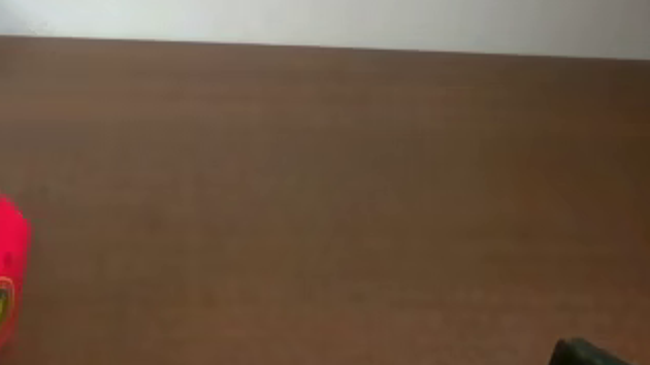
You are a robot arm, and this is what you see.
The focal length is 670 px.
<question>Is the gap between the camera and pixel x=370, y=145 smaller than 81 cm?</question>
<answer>Yes.</answer>
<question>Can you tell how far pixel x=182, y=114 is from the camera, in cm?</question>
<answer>Its depth is about 49.1 cm.</answer>
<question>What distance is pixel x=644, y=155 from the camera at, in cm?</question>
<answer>The depth is 53.1 cm.</answer>
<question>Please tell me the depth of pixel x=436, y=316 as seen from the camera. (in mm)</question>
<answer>Estimated at 355 mm.</answer>
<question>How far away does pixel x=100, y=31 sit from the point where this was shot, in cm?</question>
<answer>I'd say 58.6 cm.</answer>
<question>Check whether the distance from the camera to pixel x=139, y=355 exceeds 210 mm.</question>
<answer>Yes.</answer>
